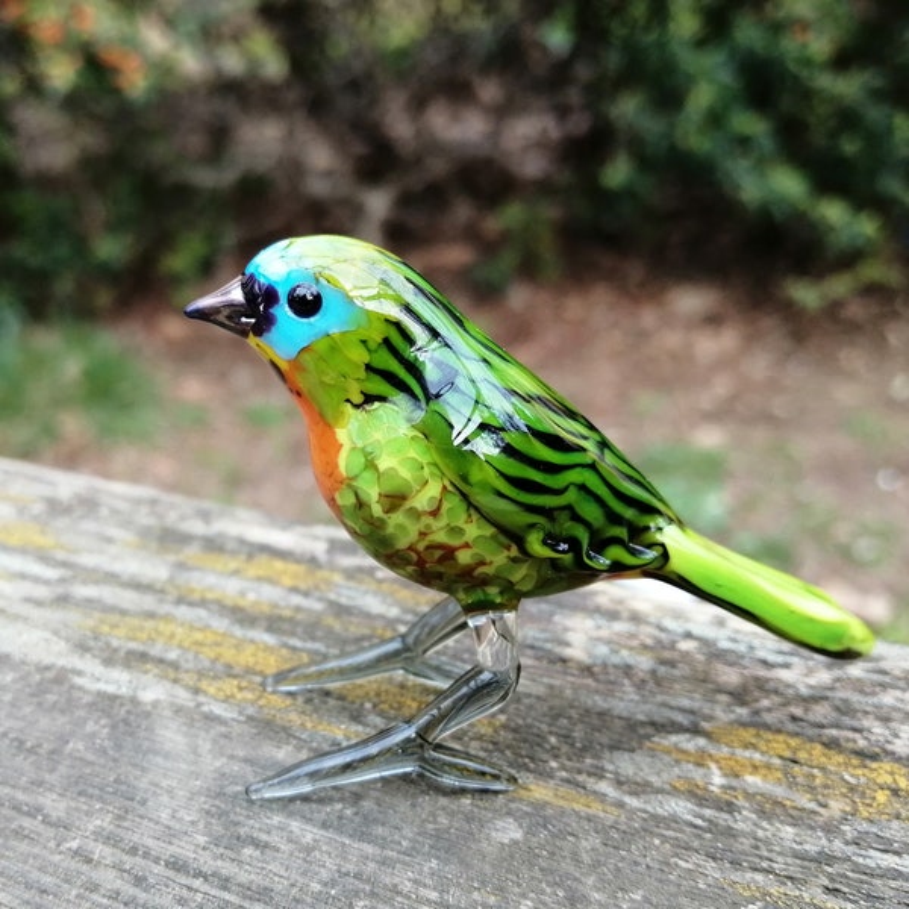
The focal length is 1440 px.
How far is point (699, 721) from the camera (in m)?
0.21
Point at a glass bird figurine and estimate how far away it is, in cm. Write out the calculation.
Location: (464, 497)
Edges: (252, 261), (834, 655)
Size in the image = √((834 − 252)² + (655 − 261)²) = 703 px
Physical size ≈ 9.1 cm
Distance = focal length × physical size / size in the image = 1440 × 9.1 / 703 = 18.6 cm
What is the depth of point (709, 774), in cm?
20.4
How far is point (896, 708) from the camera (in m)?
0.21
